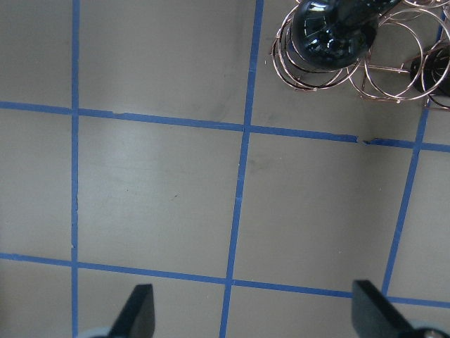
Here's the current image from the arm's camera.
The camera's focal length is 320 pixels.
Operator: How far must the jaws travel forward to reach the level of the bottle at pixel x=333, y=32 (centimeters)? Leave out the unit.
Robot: 10.8
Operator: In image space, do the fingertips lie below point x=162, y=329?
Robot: no
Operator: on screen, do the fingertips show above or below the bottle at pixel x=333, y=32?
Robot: below
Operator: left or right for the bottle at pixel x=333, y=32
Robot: right
